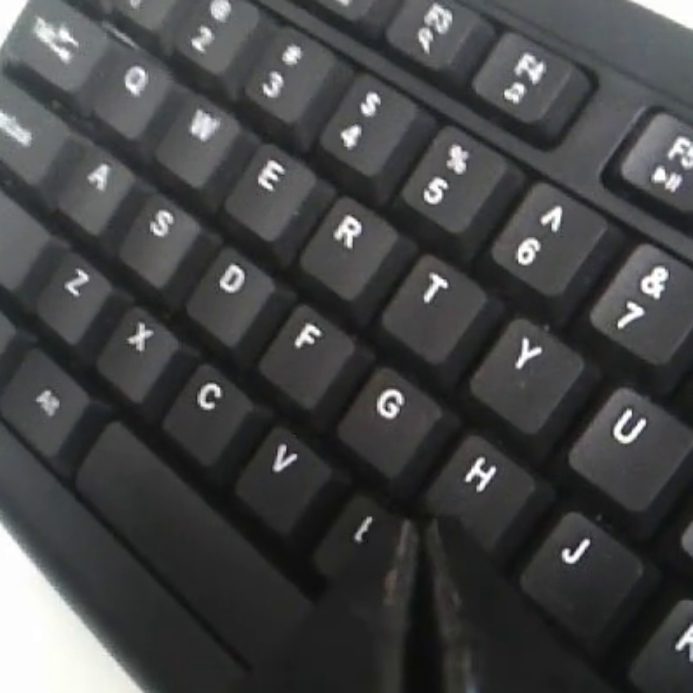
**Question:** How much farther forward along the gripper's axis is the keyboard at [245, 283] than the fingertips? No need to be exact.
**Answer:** 0.05 meters

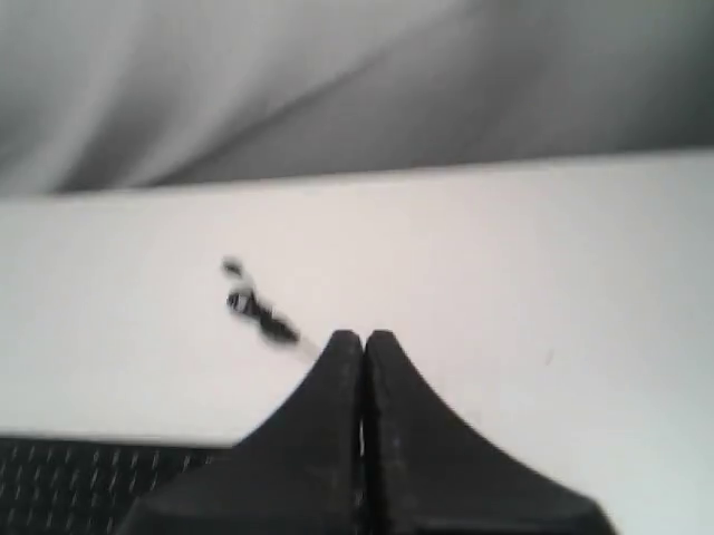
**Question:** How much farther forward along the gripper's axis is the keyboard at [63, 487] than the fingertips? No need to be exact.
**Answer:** 0.25 meters

